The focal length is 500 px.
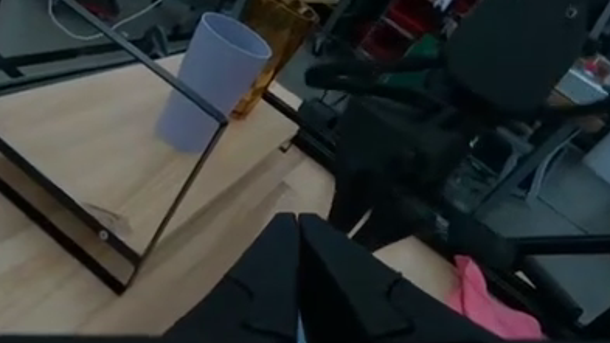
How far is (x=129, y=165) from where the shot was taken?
17.56 inches

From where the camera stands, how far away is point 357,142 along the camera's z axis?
0.323m

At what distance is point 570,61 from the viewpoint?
269 mm

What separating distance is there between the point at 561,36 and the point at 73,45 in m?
2.546

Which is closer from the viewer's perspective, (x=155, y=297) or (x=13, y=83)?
(x=155, y=297)

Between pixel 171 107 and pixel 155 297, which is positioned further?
pixel 171 107

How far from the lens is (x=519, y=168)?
8.110 ft

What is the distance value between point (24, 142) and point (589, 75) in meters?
2.579

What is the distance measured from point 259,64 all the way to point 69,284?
25.3 centimetres

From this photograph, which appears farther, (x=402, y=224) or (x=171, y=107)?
(x=171, y=107)

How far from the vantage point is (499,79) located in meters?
0.274

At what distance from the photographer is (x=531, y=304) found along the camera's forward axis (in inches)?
30.20

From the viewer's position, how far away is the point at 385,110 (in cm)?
31.3

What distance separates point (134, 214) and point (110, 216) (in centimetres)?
2.1

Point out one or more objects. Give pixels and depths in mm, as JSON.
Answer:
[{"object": "lavender cup", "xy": [213, 79], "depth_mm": 468}]

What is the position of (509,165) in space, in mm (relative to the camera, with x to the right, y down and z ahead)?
(1011, -34, 2620)

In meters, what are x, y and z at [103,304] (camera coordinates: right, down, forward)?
(-0.155, 0.102, 0.374)

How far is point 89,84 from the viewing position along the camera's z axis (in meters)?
0.507
